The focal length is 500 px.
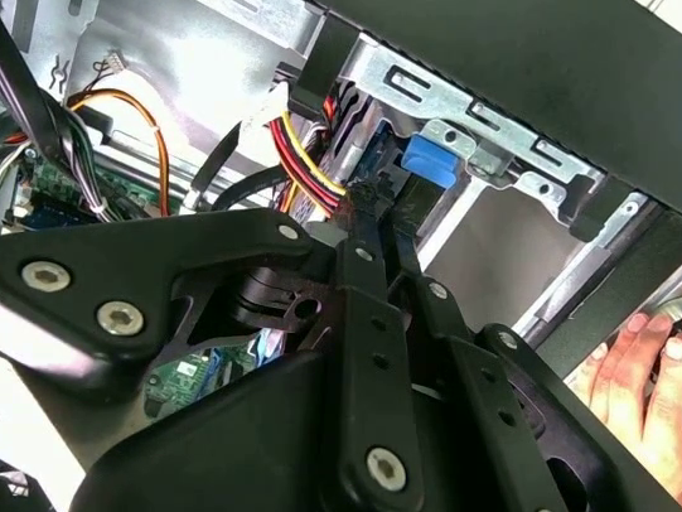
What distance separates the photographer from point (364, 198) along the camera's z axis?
0.491ft

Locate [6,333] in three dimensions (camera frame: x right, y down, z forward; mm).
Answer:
(-43, 10, 63)

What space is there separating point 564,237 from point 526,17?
0.102 meters

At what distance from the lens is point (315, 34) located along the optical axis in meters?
0.126

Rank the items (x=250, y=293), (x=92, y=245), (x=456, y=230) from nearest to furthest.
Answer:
(x=92, y=245)
(x=250, y=293)
(x=456, y=230)

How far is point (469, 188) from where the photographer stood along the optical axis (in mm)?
162

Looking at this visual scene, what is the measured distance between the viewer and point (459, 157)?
0.152 metres

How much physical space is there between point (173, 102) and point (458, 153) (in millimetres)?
206

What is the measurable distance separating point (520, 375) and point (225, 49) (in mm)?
246

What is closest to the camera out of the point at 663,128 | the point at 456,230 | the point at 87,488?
the point at 87,488

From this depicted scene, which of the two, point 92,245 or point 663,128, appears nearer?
point 92,245

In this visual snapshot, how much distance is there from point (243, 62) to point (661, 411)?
37.0 cm

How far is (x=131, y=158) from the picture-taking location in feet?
1.008

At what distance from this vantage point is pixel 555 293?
0.168 meters

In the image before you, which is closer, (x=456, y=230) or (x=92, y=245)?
(x=92, y=245)

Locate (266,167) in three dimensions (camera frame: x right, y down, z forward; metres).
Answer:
(-0.047, -0.056, 0.316)

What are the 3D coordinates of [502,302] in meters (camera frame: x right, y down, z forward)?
(0.072, 0.021, 0.224)

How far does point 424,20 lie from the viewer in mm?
119

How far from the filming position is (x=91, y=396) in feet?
0.218

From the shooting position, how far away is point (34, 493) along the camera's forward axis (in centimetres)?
34.3

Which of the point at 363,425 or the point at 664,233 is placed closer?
the point at 363,425

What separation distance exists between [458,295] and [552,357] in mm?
94

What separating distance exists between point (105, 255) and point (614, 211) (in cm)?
14.0
